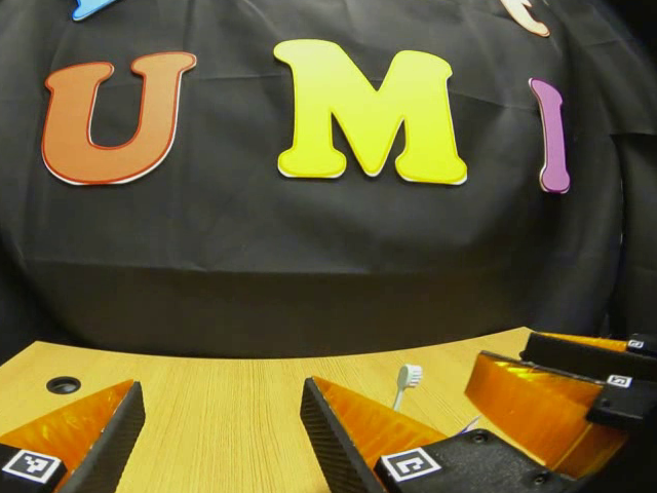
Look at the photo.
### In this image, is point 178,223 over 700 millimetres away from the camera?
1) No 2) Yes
1)

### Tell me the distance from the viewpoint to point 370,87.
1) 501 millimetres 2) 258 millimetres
1)

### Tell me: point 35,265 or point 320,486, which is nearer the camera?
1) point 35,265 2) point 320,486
2)

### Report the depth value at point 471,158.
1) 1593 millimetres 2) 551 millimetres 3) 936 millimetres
2)

